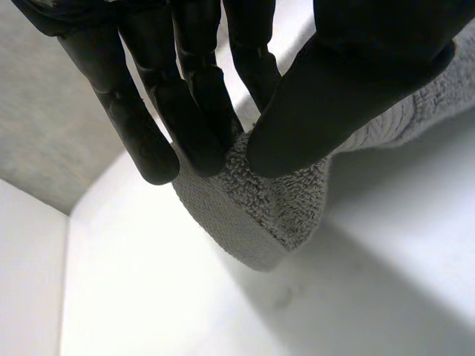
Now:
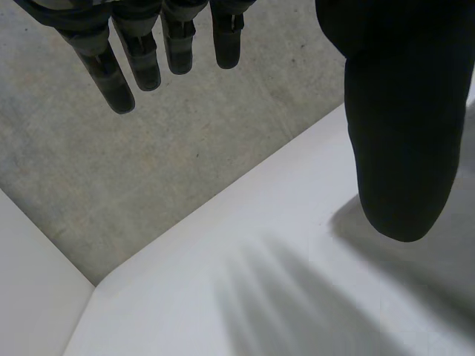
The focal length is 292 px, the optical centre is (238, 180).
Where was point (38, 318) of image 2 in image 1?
[28, 248]
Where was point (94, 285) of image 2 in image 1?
[67, 215]
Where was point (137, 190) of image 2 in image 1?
[83, 114]
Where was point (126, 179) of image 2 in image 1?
[68, 104]
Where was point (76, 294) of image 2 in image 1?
[53, 224]
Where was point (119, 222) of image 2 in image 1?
[73, 150]
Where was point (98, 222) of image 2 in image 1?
[51, 154]
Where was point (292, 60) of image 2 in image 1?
out of view
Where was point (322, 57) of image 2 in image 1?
out of view
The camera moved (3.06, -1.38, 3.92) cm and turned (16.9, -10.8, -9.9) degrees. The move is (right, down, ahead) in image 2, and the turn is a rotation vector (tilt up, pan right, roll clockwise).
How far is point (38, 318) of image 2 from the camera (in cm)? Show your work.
In image 1: (28, 248)
Lens distortion: small
Without the rotation = (28, 248) rotated by (-16.9, 10.8, 9.9) degrees = (72, 300)
Disparity in x = 72 - 38 = 34 px
Pixels from centre = 72 - 238 = -166 px
Depth = (focal length * move right - pixels from centre * move ahead) / disparity = (292 * 3.06 - (-166) * 3.92) / 34 = (893.52 - (-650.72)) / 34 = 1544.24 / 34 = 45.4 cm
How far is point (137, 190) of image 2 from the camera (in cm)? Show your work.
In image 1: (83, 114)
Lens distortion: small
Without the rotation = (83, 114) rotated by (-16.9, 10.8, 9.9) degrees = (156, 184)
Disparity in x = 156 - 137 = 19 px
Pixels from centre = 156 - 238 = -82 px
Depth = (focal length * move right - pixels from centre * move ahead) / disparity = (292 * 3.06 - (-82) * 3.92) / 19 = (893.52 - (-321.44)) / 19 = 1214.96 / 19 = 63.9 cm
